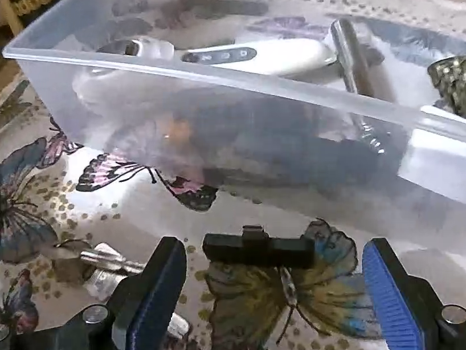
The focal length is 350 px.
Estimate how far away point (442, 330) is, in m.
0.069
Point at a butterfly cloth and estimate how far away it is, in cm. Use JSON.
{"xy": [259, 318], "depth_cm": 12.5}
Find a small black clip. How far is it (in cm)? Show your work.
Position in the image: (259, 250)
Endpoints: (203, 242), (315, 251)
Apparent size = sqrt((315 - 203)^2 + (251 - 242)^2) = 112 px
True size ≈ 4.4 cm
Depth = focal length * true size / apparent size = 350 * 4.4 / 112 = 13.8 cm
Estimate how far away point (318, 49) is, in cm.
19.5
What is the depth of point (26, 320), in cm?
12.4
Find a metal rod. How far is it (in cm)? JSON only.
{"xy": [352, 56], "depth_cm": 19.6}
